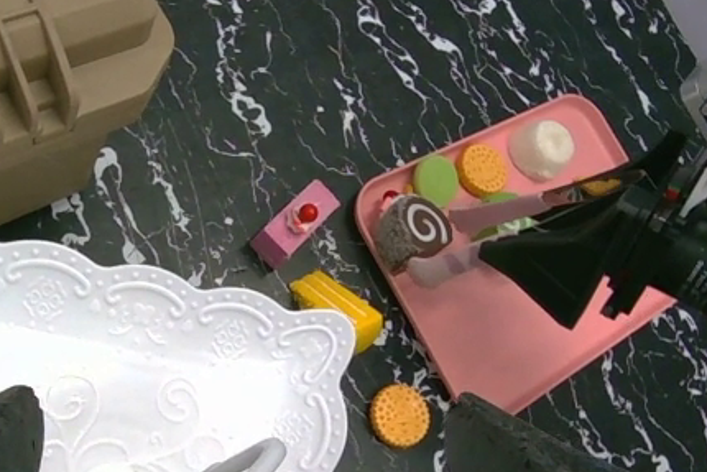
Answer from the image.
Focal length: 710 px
(1) Follow the gripper's pointing line: does it get within 5 cm of the top plate at (175, 372)?
Solution: no
(2) Is the pink cake at (286, 232) inside 53 cm of the manipulator's finger tips?
Solution: yes
(3) Straight-line distance, gripper fingertips to the orange biscuit at (397, 405) in cm?
Solution: 40.8
